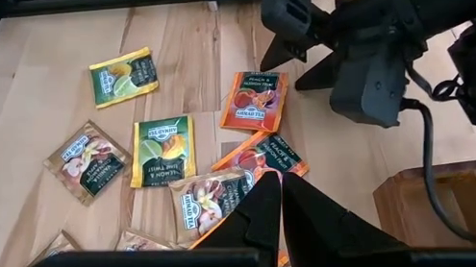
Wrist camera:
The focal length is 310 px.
[request] What depth does the camera see the yellow lemon packet seen at 164,153 at? Round it.
[reply] ~33 centimeters.
[request] How far left or right of the fingertips is the yellow lemon packet seen at 164,153? Round it.
[reply] Left by 11 centimeters.
